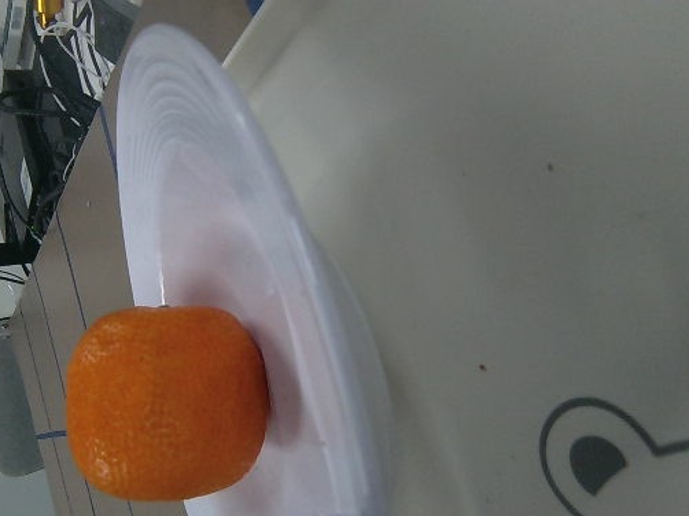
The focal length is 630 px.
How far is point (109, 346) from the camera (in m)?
0.189
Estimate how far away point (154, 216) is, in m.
0.238
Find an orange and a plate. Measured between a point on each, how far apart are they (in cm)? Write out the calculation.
Orange: pixel (166, 404), depth ~ 17.5 cm
Plate: pixel (216, 233), depth ~ 22.1 cm
Offset across the image ~ 5.4 cm
Depth offset = 22.1 - 17.5 = 4.6 cm
Straight-line distance = sqrt(offset across the image**2 + depth offset**2) = sqrt(5.4**2 + 4.6**2) = 7.1 cm
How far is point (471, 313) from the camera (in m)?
0.183
